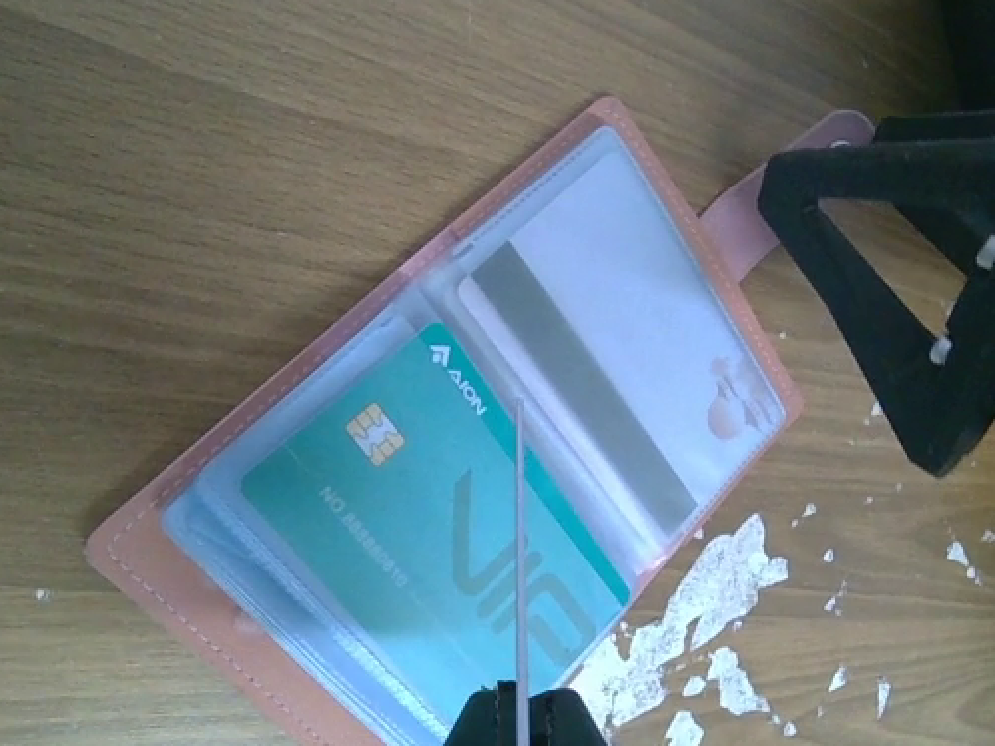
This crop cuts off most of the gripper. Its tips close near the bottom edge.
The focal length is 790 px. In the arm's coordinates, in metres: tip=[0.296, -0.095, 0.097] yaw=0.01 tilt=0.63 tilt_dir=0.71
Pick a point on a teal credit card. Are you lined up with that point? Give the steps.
Teal credit card: pixel (389, 495)
Spot straight below the gripper: (341, 605)
Offset right in the picture ~ 0.011 m
Offset up in the picture ~ 0.023 m
Picture right, in the arm's axes = (cos(yaw), sin(yaw)) = (cos(0.01), sin(0.01)) = (1.000, 0.010)
Picture up, in the arm's axes = (-sin(yaw), cos(yaw)) = (-0.010, 1.000)
Move = offset right * picture right + offset up * picture up = 0.011 * (1.000, 0.010) + 0.023 * (-0.010, 1.000) = (0.011, 0.023) m
New position = tip + move = (0.296, -0.095) + (0.011, 0.023) = (0.307, -0.072) m
Distance to move = sqrt(0.011**2 + 0.023**2) = 0.025 m
Lined up (within 0.02 m)? 0.025 >= 0.02, so no
